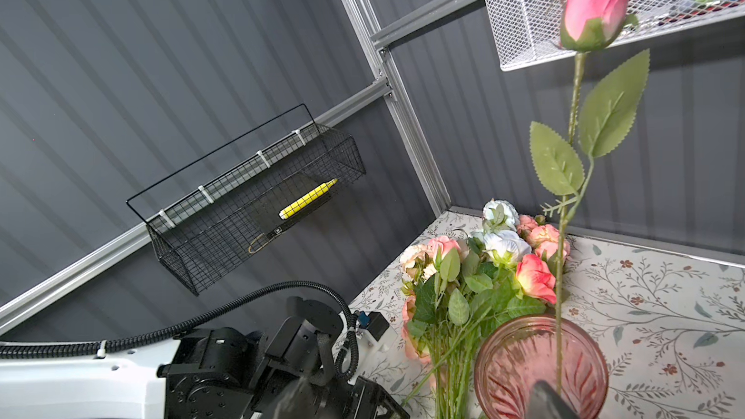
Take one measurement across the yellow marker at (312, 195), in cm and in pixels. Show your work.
Physical size ≈ 12.4 cm
Edge pixels: (280, 217), (337, 179)
Size in pixels = √((337 - 280)² + (217 - 179)²) = 69 px
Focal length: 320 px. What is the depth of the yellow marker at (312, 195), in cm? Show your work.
Depth = focal length × physical size / size in pixels = 320 × 12.4 / 69 = 57.5 cm
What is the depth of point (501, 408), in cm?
24.8
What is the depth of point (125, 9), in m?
0.53
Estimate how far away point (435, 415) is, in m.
0.47
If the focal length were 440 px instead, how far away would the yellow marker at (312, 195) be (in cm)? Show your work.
Depth = focal length × physical size / size in pixels = 440 × 12.4 / 69 = 79.1 cm
